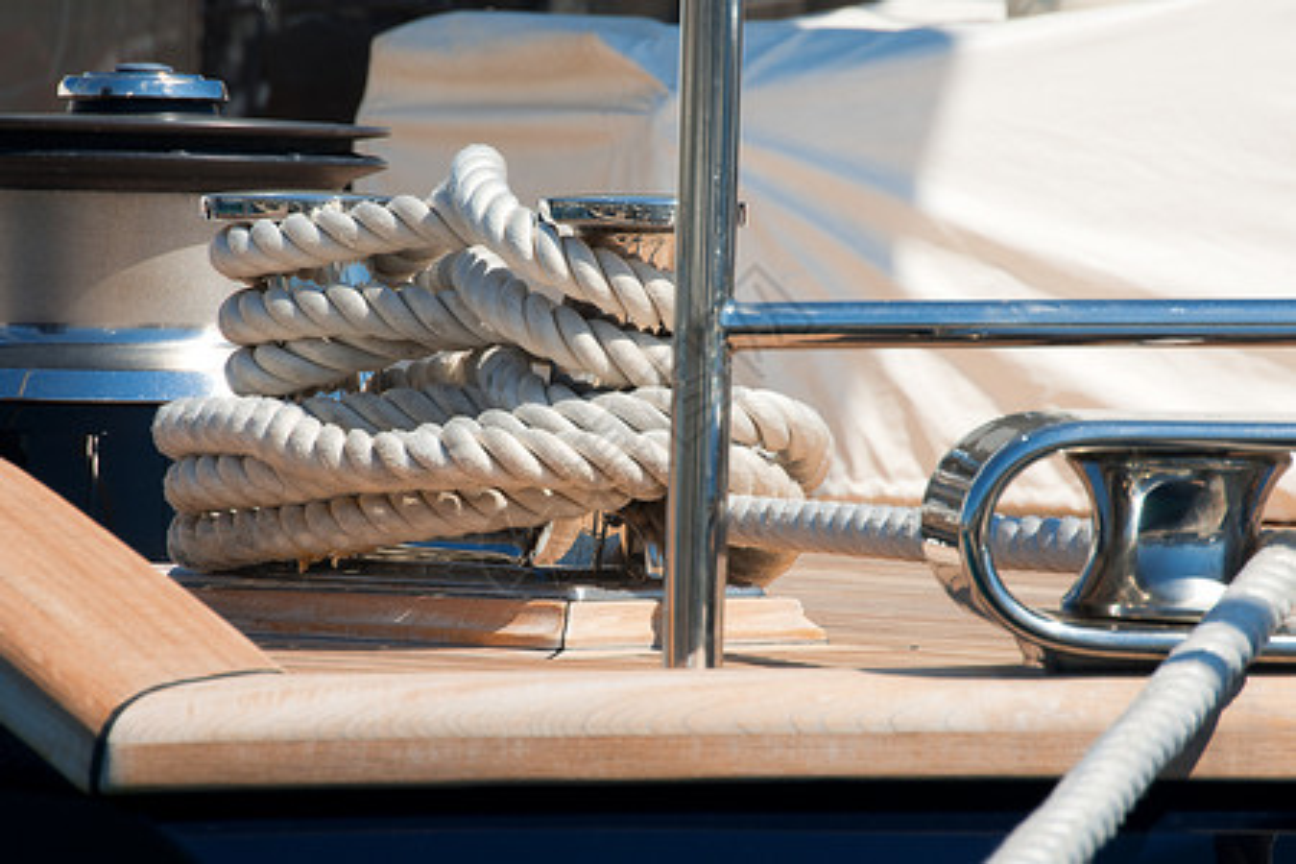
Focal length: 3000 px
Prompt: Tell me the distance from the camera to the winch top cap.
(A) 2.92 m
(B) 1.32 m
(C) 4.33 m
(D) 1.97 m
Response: (D)

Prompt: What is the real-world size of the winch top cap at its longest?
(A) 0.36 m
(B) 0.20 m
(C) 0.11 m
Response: (C)

